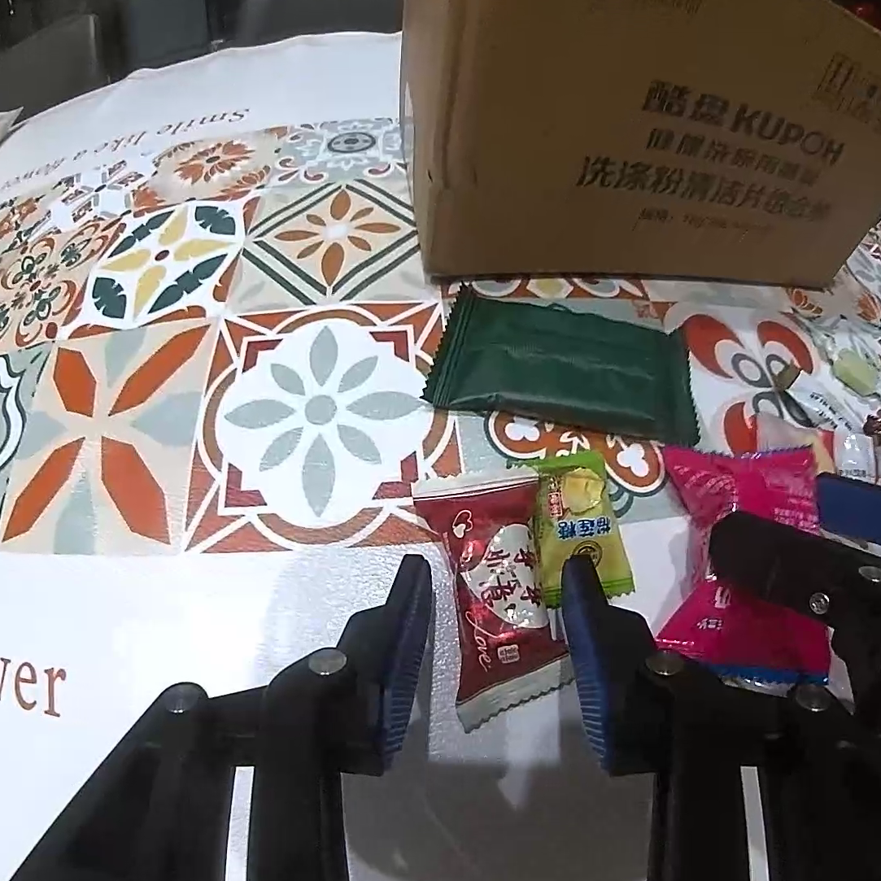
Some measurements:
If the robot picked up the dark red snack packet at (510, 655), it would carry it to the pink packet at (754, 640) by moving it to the right in the frame.
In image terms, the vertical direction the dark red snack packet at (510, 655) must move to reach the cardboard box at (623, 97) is up.
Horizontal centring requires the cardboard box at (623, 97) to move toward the left.
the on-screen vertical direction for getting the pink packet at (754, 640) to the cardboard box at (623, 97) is up
